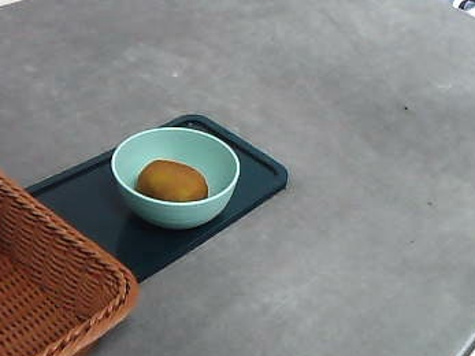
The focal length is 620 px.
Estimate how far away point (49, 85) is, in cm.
75.9
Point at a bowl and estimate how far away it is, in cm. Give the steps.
Location: (193, 147)
Edge pixels: (115, 178), (237, 178)
Span in pixels = 237 - 115 = 122 px
Physical span ≈ 11.6 cm
Distance = focal length · physical span / span in pixels = 620 · 11.6 / 122 = 59.0 cm
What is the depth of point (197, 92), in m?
0.795
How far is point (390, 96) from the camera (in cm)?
85.4
